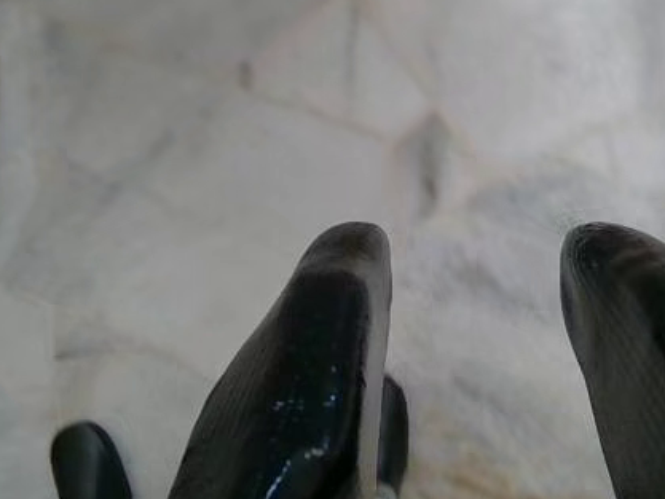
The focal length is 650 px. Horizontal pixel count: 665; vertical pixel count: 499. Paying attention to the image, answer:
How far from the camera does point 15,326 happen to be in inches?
29.61

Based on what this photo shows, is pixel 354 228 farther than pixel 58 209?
No

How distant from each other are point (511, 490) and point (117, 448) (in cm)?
40.3

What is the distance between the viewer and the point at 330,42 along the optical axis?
29.99 inches

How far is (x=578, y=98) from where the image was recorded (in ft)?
2.205

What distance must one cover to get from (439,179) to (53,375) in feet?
1.532

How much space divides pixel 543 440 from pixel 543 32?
17.01 inches

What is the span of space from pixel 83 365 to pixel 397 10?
0.531 meters

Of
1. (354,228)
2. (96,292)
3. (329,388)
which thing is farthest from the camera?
(96,292)

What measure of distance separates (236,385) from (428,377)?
60.3 cm

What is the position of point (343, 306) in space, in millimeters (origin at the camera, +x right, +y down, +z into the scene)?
(1, 6, 71)

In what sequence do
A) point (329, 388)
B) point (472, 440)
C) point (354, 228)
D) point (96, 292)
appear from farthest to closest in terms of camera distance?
point (96, 292) > point (472, 440) > point (354, 228) > point (329, 388)

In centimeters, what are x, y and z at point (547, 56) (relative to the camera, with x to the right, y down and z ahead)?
(23.4, -21.1, 68.8)

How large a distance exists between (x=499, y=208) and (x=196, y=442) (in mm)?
633

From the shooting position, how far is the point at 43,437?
0.721 metres

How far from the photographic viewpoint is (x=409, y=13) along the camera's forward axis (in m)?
0.742

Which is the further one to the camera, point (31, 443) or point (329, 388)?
point (31, 443)

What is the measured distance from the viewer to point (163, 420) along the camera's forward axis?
2.287ft

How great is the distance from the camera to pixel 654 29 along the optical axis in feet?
2.207

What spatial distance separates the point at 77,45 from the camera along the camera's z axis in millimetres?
865

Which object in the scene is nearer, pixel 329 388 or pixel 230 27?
pixel 329 388

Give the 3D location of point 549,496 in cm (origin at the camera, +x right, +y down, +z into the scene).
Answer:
(20.4, 23.4, 60.9)

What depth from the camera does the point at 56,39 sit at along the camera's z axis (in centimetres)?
87.1
